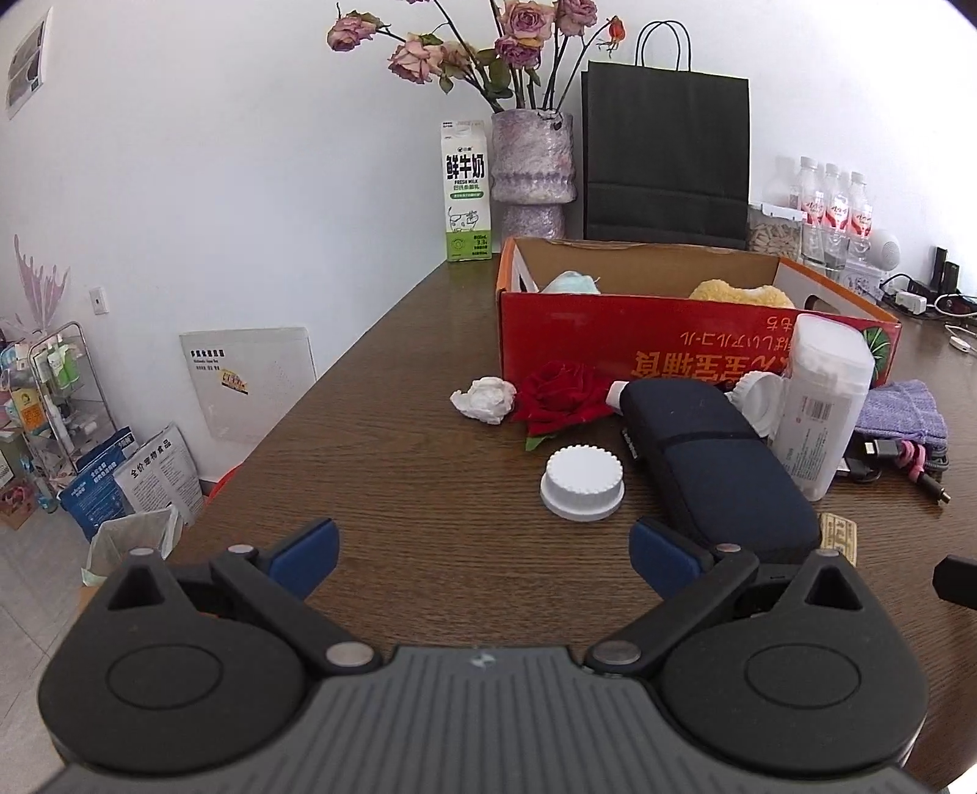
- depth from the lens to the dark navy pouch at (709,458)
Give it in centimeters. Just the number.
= 18.7
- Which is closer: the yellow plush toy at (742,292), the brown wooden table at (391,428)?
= brown wooden table
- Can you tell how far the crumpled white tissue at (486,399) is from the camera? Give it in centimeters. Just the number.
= 27.4
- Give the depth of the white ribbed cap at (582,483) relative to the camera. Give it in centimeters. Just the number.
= 20.2
